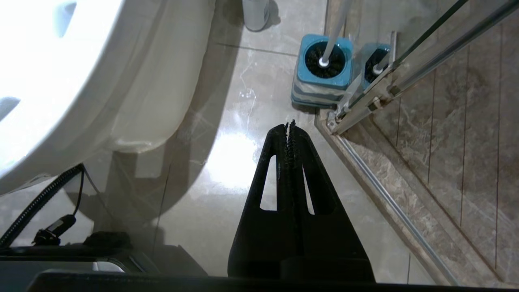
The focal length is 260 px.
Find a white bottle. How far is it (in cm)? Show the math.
Pixel: (256, 13)
Opposite edges: (243, 15), (269, 15)
Apparent size = 269 - 243 = 26 px
True size: about 6.6 cm
Depth = focal length * true size / apparent size = 260 * 6.6 / 26 = 66.0 cm
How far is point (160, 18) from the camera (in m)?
0.370
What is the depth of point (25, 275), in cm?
38.1
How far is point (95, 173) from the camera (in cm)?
66.1
